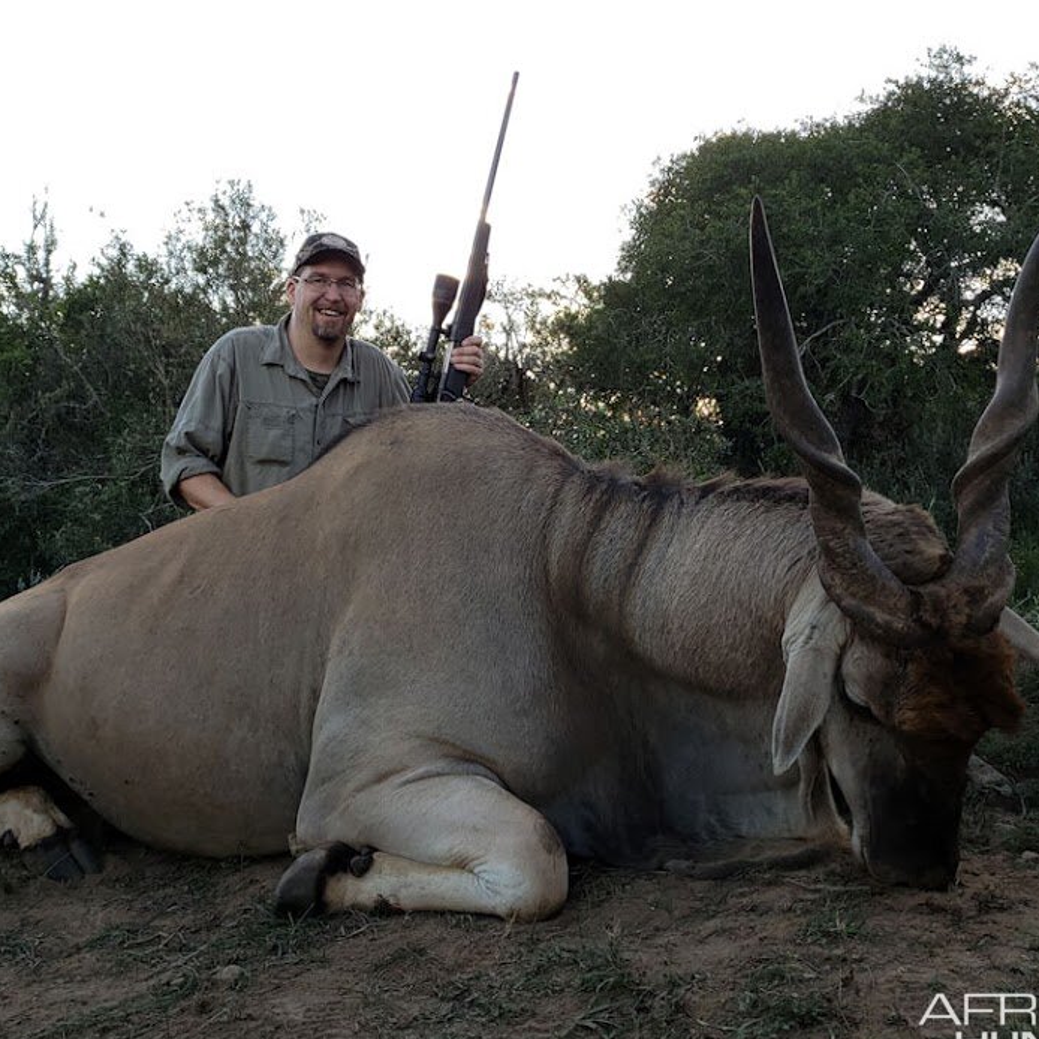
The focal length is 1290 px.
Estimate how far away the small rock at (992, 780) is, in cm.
422.3
